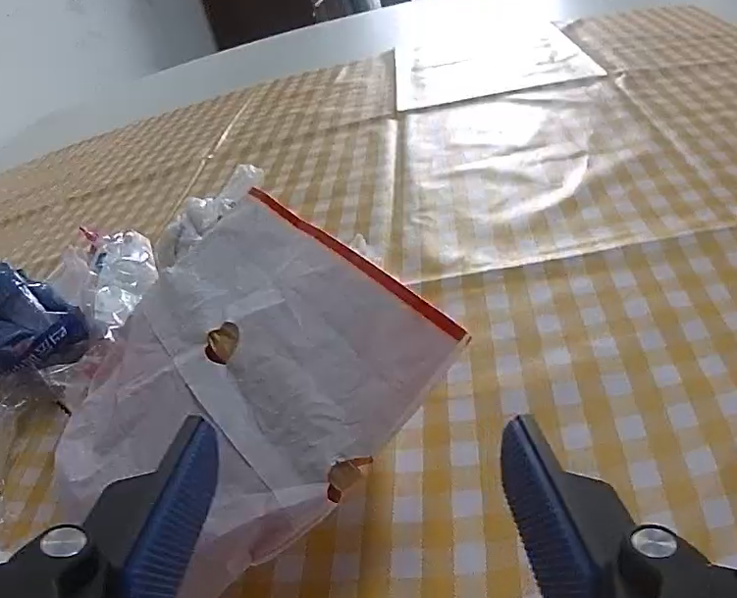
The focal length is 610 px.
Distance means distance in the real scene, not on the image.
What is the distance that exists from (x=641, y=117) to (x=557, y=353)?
0.267 meters

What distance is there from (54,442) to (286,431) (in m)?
0.184

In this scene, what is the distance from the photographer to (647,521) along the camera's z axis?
0.576ft

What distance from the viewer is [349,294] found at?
182 mm

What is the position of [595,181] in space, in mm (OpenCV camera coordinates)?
(144, -74, 358)

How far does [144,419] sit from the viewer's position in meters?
0.187

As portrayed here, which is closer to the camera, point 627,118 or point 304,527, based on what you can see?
point 304,527

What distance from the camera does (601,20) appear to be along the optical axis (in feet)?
2.189

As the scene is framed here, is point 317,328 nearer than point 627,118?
Yes

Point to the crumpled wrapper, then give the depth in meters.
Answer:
[10,323], 0.281 meters

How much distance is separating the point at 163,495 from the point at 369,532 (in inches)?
5.06

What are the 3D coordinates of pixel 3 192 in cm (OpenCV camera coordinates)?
(-52.7, -15.1, 74.4)

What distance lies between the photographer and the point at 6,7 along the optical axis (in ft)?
3.725

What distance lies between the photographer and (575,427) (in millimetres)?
217

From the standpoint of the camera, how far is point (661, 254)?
284mm

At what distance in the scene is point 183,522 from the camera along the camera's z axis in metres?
0.096

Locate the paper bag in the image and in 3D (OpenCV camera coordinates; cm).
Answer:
(285, 347), at (-2.5, 1.5, 18.2)

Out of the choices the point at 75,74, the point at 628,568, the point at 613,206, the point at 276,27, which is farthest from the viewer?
the point at 276,27

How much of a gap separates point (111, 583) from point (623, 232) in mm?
304
